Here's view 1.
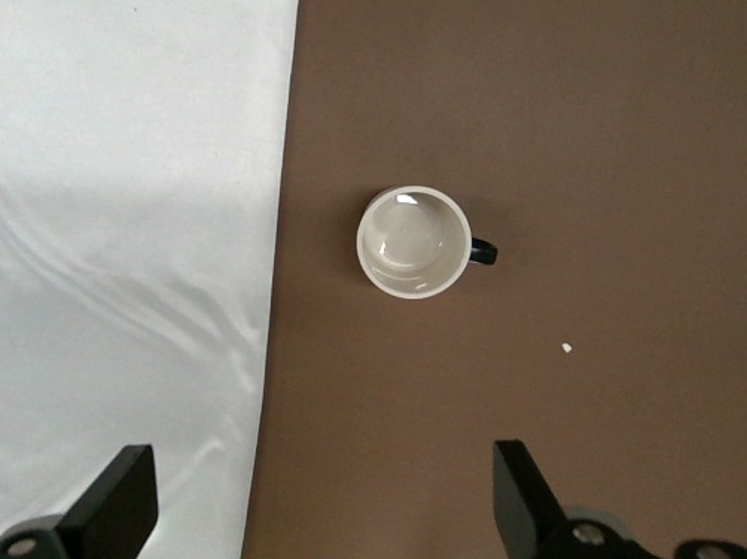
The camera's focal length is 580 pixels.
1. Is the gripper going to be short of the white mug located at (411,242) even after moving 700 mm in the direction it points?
No
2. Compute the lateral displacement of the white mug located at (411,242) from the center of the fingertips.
Right by 61 mm
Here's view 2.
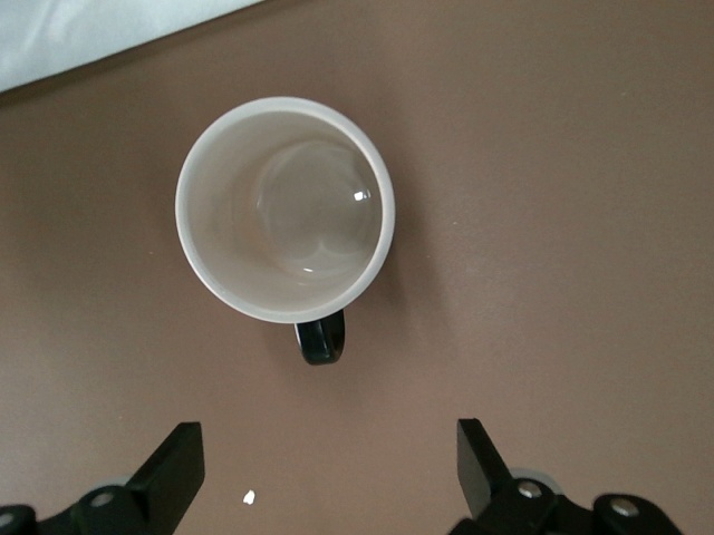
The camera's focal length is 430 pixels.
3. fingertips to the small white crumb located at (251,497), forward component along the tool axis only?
124 mm
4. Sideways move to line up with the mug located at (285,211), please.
Left by 35 mm
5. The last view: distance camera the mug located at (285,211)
270 mm
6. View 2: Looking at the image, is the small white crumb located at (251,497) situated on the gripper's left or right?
Left
